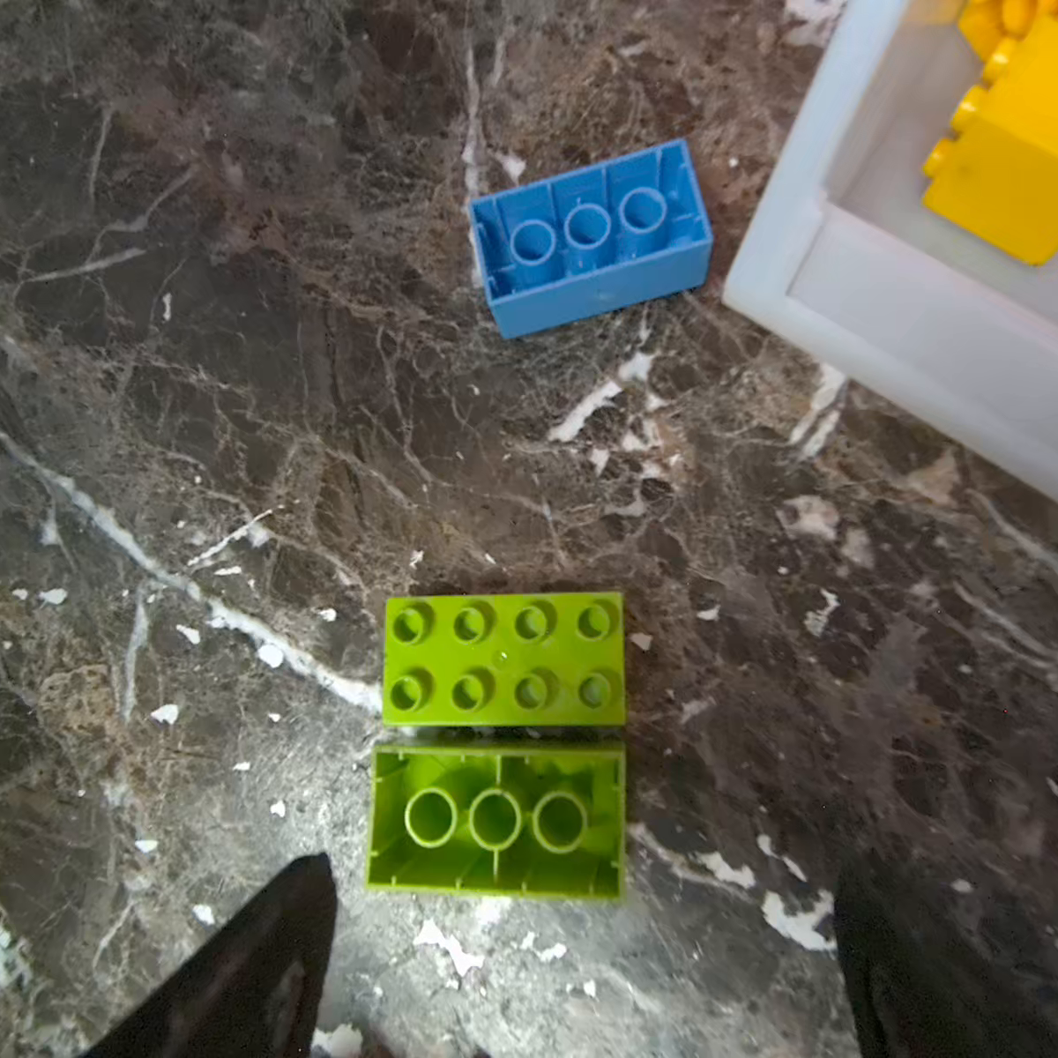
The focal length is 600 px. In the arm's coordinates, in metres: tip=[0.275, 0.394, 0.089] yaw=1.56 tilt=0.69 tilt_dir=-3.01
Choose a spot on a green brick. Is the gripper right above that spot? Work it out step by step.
Green brick: pixel (495, 821)
Spot straight below the gripper: (598, 813)
Offset right in the image ≈ -0.027 m
Offset up in the image ≈ -0.002 m
Image right, in the arm's axes = (cos(yaw), sin(yaw)) = (cos(1.56), sin(1.56)) = (0.011, 1.000)
Image up, in the arm's axes = (-sin(yaw), cos(yaw)) = (-1.000, 0.011)
Move = offset right * image right + offset up * image up = -0.027 * (0.011, 1.000) + (-0.002) * (-1.000, 0.011) = (0.002, -0.027) m
Target = tip + move = (0.275, 0.394) + (0.002, -0.027) = (0.277, 0.367) m
Distance to move = sqrt(0.002^2 + (-0.027)^2) = 0.027 m
Lined up (within 0.02 m)? 0.027 >= 0.02, so no
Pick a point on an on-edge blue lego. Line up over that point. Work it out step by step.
On-edge blue lego: pixel (595, 240)
Spot straight below the gripper: (598, 813)
Offset right in the image ≈ 0.000 m
Offset up in the image ≈ 0.151 m
Image right, in the arm's axes = (cos(yaw), sin(yaw)) = (cos(1.56), sin(1.56)) = (0.011, 1.000)
Image up, in the arm's axes = (-sin(yaw), cos(yaw)) = (-1.000, 0.011)
Move = offset right * image right + offset up * image up = 0.000 * (0.011, 1.000) + 0.151 * (-1.000, 0.011) = (-0.151, 0.002) m
Target = tip + move = (0.275, 0.394) + (-0.151, 0.002) = (0.124, 0.396) m
Distance to move = sqrt((-0.151)^2 + 0.002^2) = 0.151 m
Already lined up (within 0.02 m)? 0.151 >= 0.02, so no
